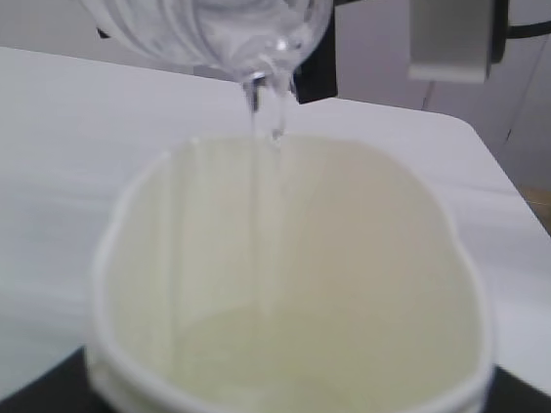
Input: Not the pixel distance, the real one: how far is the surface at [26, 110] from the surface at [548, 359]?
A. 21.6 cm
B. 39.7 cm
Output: B. 39.7 cm
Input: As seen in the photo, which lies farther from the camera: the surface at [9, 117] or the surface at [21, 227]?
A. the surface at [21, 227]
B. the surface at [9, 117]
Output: B. the surface at [9, 117]
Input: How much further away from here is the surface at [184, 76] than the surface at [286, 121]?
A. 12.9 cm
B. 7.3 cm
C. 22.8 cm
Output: B. 7.3 cm
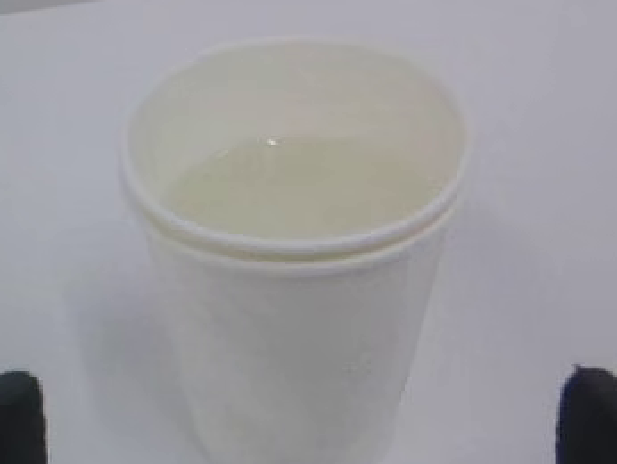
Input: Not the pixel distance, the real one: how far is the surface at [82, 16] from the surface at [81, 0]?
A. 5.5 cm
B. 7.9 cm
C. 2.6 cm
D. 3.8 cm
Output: D. 3.8 cm
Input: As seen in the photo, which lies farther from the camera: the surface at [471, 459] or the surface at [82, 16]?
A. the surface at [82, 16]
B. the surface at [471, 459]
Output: A. the surface at [82, 16]
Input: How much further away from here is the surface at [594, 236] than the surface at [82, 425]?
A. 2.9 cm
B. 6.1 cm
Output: B. 6.1 cm
